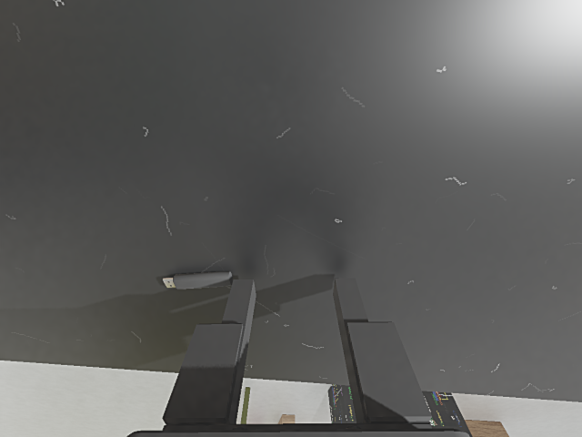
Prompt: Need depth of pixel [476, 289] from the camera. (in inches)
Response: It's about 5.9 inches away.

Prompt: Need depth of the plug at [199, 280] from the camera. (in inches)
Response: It's about 5.4 inches away.

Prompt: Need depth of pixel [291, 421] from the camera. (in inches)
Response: It's about 82.1 inches away.

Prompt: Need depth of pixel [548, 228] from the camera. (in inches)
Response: It's about 4.8 inches away.

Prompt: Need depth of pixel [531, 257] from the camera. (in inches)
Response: It's about 5.3 inches away.

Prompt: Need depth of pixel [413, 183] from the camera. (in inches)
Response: It's about 4.2 inches away.

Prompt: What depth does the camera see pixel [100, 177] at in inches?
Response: About 4.1 inches from the camera.

